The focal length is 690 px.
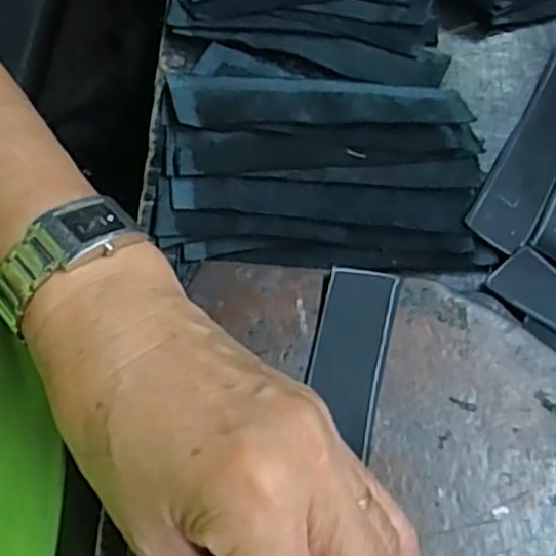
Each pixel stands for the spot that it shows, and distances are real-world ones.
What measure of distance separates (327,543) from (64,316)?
0.339 feet

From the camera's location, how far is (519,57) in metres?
0.343

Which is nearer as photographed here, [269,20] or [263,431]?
[263,431]

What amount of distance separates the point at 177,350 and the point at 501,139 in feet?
0.654

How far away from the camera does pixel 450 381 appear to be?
265 mm

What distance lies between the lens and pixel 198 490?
0.606 feet

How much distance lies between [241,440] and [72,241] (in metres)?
0.088

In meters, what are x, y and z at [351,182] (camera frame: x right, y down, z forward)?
(0.032, -0.042, 0.302)

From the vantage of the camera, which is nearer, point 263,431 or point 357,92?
point 263,431

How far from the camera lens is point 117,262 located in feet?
0.765

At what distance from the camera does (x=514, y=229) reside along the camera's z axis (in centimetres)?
30.0

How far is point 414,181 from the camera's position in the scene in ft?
0.992

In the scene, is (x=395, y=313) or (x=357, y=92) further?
(x=357, y=92)

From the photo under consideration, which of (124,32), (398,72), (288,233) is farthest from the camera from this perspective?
(124,32)

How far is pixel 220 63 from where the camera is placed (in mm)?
331

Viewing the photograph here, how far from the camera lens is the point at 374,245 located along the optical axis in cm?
29.7

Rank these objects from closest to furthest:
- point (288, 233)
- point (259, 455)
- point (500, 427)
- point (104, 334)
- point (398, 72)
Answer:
1. point (259, 455)
2. point (104, 334)
3. point (500, 427)
4. point (288, 233)
5. point (398, 72)

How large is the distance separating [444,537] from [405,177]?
0.145m

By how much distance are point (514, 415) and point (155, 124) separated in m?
0.200

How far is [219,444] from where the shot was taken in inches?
7.34

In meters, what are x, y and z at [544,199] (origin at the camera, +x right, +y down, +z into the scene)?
(0.118, -0.035, 0.303)

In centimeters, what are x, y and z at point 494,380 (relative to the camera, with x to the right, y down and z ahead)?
(8.2, 3.8, 26.6)

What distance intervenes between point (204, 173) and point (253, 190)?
0.023 metres
